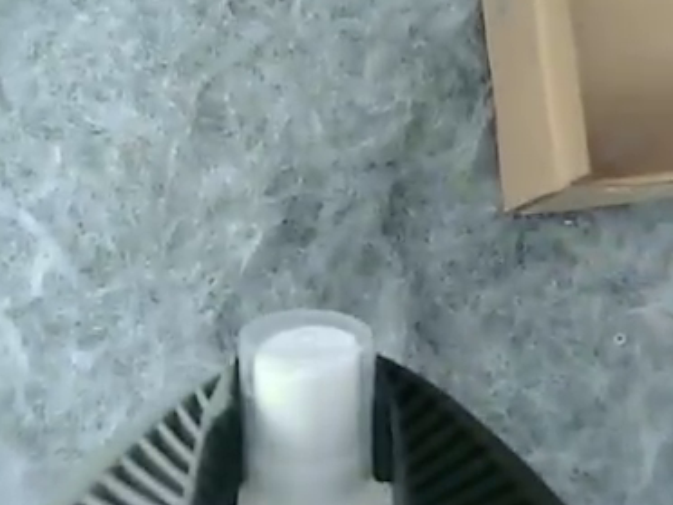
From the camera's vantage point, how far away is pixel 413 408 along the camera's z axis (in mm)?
118

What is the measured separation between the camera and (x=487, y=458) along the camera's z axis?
0.103 meters

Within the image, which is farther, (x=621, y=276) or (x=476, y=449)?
(x=621, y=276)

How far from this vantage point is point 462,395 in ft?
0.540

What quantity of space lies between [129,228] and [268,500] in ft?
0.243

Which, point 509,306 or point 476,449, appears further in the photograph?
point 509,306

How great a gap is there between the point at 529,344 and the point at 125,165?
0.091m

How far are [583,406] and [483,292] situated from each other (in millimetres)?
30

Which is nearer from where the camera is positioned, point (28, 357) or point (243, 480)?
point (243, 480)

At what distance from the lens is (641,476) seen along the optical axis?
161 millimetres

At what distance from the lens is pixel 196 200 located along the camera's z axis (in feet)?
0.561

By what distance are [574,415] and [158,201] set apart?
0.096 m

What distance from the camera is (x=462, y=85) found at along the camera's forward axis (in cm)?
16.7

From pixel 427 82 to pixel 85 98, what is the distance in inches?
2.80

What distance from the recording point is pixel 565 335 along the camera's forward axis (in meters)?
0.163

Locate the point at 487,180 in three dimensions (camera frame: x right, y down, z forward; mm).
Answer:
(31, -15, 166)

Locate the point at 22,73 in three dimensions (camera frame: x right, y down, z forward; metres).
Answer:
(-0.066, -0.037, 0.175)

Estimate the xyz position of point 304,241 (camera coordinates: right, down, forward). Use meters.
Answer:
(-0.007, -0.002, 0.169)

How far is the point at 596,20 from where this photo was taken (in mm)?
167

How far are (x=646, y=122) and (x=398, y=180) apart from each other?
0.167 ft

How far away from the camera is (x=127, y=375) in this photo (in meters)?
0.171
